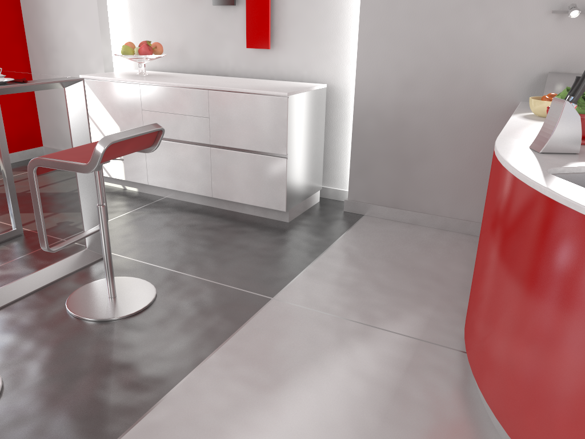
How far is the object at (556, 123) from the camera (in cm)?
174.3
